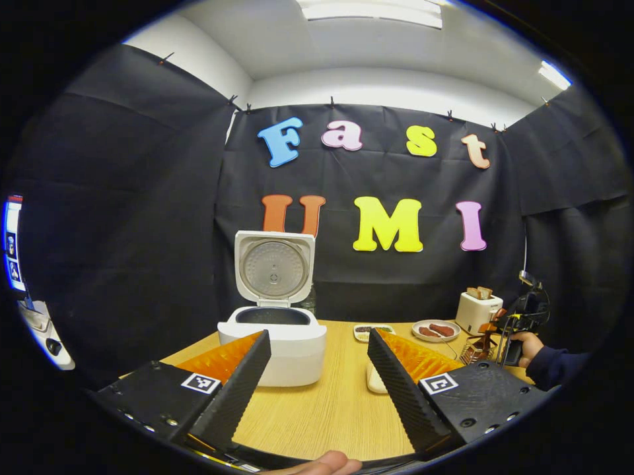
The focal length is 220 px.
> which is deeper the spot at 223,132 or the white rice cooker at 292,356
spot at 223,132
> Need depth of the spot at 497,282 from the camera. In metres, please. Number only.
0.721
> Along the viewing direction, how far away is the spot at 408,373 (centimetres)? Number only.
7.4
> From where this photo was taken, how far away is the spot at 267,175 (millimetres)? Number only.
1009
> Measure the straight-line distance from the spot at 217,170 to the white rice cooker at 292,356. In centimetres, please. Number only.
102.0
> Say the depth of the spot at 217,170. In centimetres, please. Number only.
96.1
